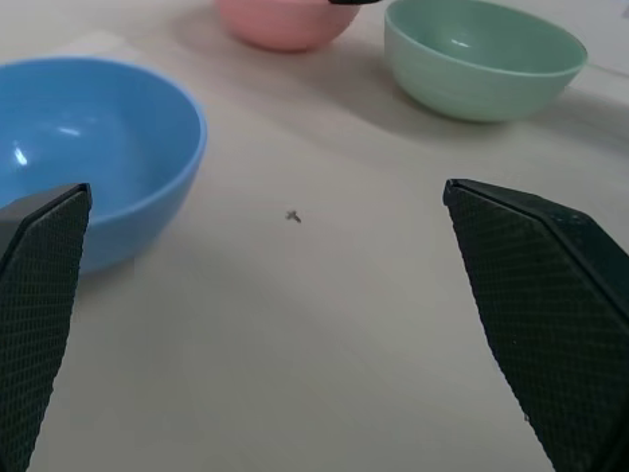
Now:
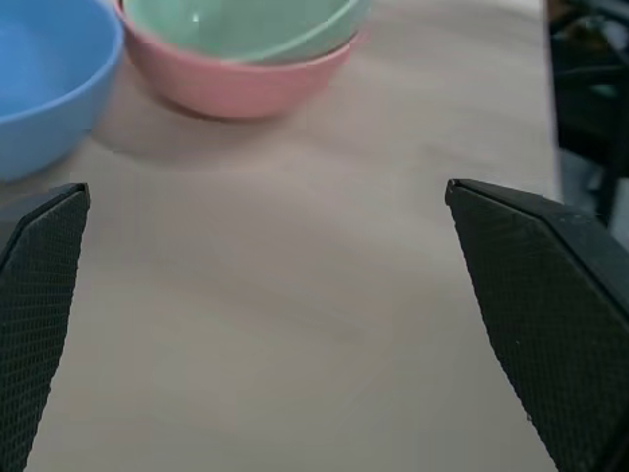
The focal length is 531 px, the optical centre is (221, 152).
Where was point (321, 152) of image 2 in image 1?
[416, 279]
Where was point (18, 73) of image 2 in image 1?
[102, 161]
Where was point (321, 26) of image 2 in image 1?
moved
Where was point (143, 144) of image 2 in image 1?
[216, 251]
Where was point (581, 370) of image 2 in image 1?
on the gripper
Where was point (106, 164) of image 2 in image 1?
[175, 271]
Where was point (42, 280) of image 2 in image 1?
on the gripper
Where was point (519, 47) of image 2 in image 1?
out of view
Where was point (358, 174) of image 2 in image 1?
[458, 312]
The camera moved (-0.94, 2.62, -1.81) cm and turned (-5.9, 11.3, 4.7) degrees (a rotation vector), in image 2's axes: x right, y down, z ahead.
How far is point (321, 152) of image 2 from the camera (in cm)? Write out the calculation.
Same point in image 1: (416, 279)
Lens distortion: small
Without the rotation = (416, 279) rotated by (5.9, -11.3, -4.7) degrees = (308, 206)
Parallax in y = 206 − 152 = 54 px
Pixels from centre = 206 − 152 = 54 px
Depth = (focal length × move down − pixels from centre × move ahead) / parallax = (531 × 2.62 − 54 × (-1.81)) / 54 = (1391.22 − (-97.74)) / 54 = 1488.96 / 54 = 27.6 cm
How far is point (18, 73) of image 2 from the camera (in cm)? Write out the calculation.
Same point in image 1: (102, 161)
Lens distortion: small
Without the rotation = (102, 161) rotated by (5.9, -11.3, -4.7) degrees = (-16, 120)
Parallax in y = 120 − 73 = 47 px
Pixels from centre = 120 − 152 = -32 px
Depth = (focal length × move down − pixels from centre × move ahead) / parallax = (531 × 2.62 − (-32) × (-1.81)) / 47 = (1391.22 − 57.92) / 47 = 1333.3 / 47 = 28.4 cm
